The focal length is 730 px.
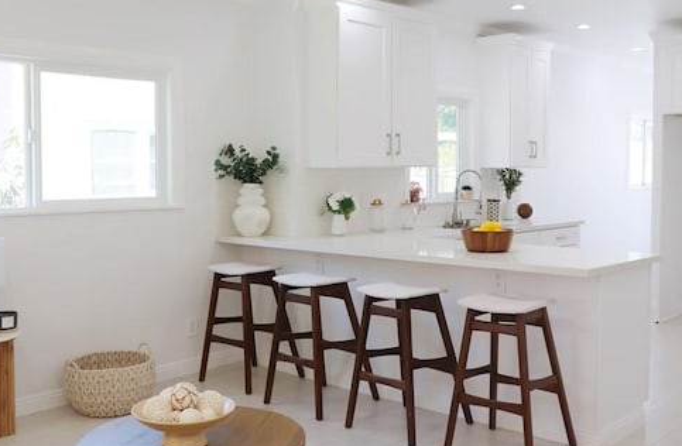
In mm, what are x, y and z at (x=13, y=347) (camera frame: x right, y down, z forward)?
(-1701, 647, 3832)

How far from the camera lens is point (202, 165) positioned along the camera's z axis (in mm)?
4905

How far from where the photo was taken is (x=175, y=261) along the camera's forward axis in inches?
189

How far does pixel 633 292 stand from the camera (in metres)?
3.73

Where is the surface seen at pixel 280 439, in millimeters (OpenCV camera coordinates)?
(-199, 710, 2431)

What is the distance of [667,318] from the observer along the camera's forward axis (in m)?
6.55

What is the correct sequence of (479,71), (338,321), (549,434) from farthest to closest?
1. (479,71)
2. (338,321)
3. (549,434)

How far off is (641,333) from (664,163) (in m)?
3.10

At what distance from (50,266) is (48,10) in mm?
1448

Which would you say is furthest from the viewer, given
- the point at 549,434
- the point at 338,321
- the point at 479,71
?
the point at 479,71

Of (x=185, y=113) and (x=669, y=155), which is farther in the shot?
(x=669, y=155)

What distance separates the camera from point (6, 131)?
4.07 meters

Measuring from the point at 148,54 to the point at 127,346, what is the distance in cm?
183

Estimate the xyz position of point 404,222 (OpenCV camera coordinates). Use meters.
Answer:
(0.49, -0.01, 5.67)

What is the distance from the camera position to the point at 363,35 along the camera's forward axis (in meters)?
4.81

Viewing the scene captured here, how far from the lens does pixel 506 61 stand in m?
6.18

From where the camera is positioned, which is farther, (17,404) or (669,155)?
(669,155)

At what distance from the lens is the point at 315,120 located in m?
4.81

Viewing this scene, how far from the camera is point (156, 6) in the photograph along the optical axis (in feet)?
15.0

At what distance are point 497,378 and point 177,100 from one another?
266 centimetres

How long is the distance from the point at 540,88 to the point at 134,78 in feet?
11.7

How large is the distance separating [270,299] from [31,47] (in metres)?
2.19
